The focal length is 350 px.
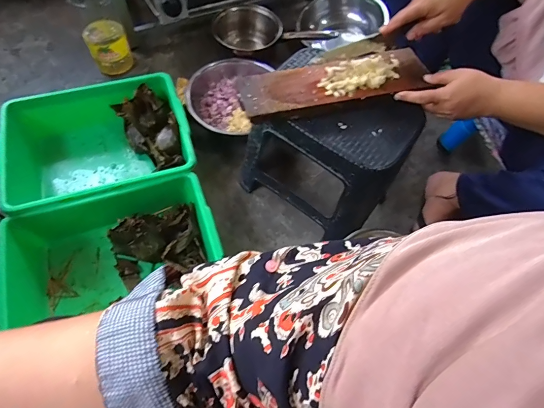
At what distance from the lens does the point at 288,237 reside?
82.1 cm

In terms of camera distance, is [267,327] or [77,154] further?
[77,154]

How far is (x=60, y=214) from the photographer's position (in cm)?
74.5

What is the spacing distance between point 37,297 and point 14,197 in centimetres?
20.8

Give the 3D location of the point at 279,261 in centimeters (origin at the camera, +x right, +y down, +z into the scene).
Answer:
(0.5, 4.4, 26.8)

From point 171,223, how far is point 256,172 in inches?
8.84

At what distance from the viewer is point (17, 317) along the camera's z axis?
61.0cm

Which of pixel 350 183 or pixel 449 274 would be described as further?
pixel 350 183

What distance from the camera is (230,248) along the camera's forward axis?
0.792 meters

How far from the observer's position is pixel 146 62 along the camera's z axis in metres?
1.020

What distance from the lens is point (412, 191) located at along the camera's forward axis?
35.02 inches

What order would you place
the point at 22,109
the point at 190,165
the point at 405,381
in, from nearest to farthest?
the point at 405,381
the point at 190,165
the point at 22,109

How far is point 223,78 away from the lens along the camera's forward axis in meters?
1.000

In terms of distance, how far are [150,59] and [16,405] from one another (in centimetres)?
98.6

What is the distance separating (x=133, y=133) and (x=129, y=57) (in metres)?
0.305

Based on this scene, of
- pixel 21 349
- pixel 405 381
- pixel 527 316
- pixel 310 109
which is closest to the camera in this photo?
pixel 527 316

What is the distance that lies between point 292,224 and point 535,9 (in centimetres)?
57.4

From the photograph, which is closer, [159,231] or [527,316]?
[527,316]

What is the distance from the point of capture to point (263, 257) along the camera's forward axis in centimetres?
27.8

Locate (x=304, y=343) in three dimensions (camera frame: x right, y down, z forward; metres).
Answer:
(0.018, 0.076, 0.193)

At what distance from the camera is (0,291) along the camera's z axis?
0.601m

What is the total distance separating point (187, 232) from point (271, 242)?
194 millimetres

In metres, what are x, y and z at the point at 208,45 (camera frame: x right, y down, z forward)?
(-0.192, -0.476, 1.046)
